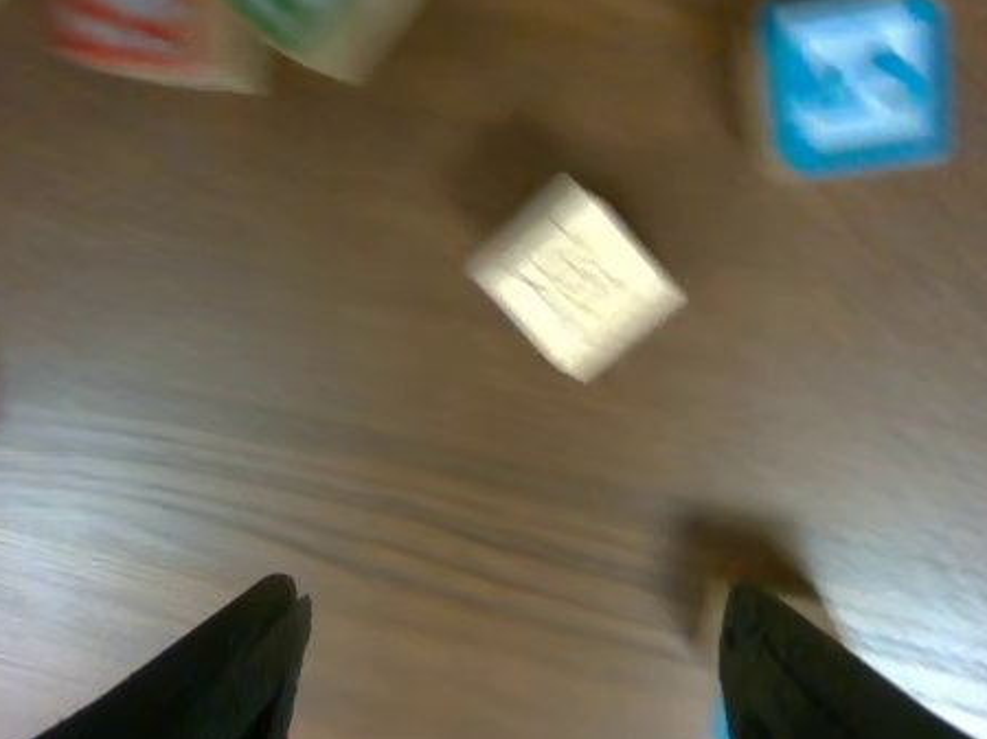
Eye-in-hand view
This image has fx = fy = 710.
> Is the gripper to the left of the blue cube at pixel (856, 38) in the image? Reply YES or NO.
YES
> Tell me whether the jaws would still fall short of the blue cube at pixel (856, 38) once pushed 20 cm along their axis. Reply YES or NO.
NO
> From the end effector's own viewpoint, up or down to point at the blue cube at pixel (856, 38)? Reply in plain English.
The answer is up.
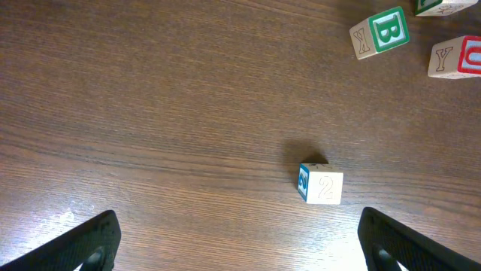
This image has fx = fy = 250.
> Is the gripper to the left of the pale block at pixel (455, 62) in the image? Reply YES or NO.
YES
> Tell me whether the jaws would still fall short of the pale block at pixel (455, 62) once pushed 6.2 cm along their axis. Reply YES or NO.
YES
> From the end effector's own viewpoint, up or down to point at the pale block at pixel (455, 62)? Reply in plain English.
The answer is up.
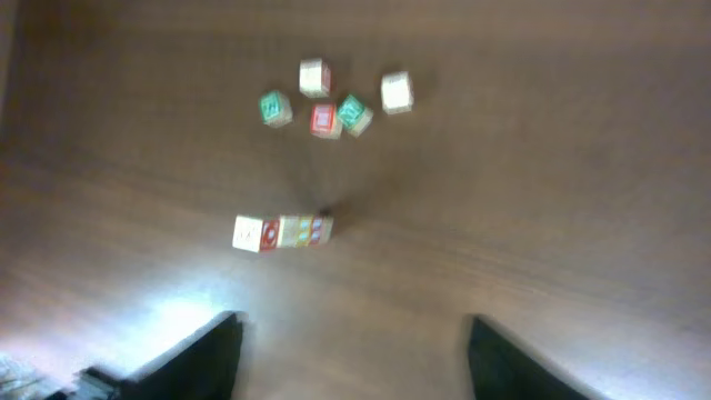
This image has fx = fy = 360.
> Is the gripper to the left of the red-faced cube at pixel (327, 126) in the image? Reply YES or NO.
NO
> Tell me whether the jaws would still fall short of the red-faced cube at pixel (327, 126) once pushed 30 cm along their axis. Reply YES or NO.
YES
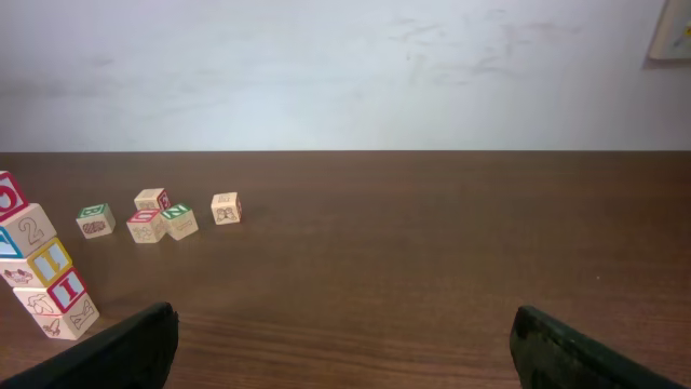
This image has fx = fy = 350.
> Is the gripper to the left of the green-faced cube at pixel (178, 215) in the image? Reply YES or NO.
NO
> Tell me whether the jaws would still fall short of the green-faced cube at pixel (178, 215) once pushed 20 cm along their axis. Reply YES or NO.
YES
